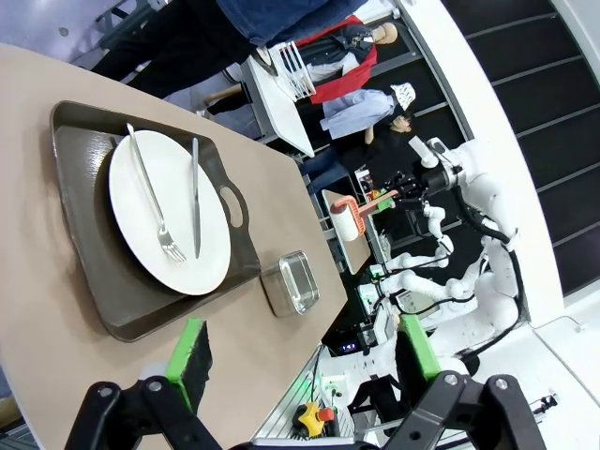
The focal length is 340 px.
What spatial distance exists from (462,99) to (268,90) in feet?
11.973

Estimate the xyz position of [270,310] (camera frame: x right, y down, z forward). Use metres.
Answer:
(-0.059, 0.163, 0.676)

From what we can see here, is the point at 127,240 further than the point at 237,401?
No

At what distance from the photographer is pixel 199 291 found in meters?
0.454

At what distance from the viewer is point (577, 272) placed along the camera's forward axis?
3762 millimetres

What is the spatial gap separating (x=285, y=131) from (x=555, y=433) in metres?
3.215

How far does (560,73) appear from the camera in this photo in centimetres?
345.4

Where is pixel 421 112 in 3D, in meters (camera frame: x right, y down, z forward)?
(1.730, -1.662, 4.437)

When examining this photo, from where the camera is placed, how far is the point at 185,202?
51.3 centimetres

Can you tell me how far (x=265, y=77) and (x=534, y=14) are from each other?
4803 millimetres

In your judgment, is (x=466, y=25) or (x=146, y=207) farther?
(x=466, y=25)

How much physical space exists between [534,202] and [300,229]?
14.015ft

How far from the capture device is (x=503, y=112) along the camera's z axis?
3831mm

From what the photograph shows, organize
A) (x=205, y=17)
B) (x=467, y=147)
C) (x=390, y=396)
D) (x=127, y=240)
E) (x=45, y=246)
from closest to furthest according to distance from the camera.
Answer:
1. (x=45, y=246)
2. (x=127, y=240)
3. (x=467, y=147)
4. (x=205, y=17)
5. (x=390, y=396)

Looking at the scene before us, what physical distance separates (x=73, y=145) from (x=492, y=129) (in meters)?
4.744

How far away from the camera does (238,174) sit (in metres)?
0.771

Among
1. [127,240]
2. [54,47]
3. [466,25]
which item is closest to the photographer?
[127,240]

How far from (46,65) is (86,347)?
0.357 m

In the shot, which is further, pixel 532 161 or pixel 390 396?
pixel 532 161

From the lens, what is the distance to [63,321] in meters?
0.268

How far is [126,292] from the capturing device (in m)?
0.358

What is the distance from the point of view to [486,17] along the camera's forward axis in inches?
144.47

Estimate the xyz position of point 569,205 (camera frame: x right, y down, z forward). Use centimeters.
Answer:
(378.8, -34.1, 370.9)
